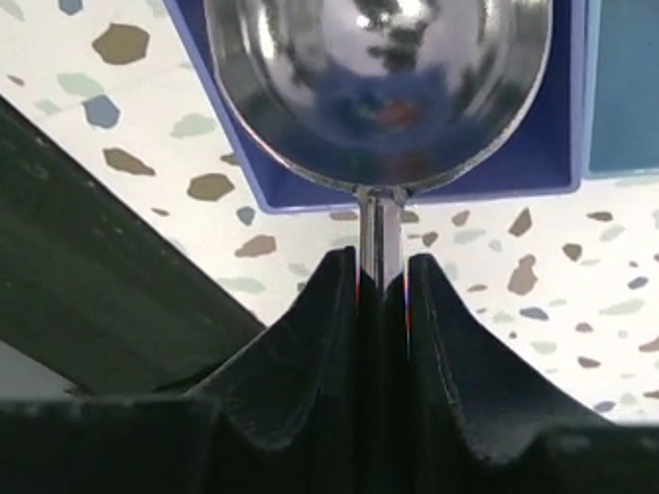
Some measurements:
Which of the surface at (333, 77) and the surface at (156, 58) is at the greater distance from the camera?
surface at (156, 58)

Which of the surface at (292, 355) and the surface at (614, 209) is at the greater distance from the camera?
surface at (614, 209)

The surface at (614, 209) and the surface at (156, 58): distance? Report lengths in centimetres. Leave out the unit.
17.9

I want to know how far the surface at (380, 101) is from the camera. Report lengths in centimetres. Leave out the unit.
12.2

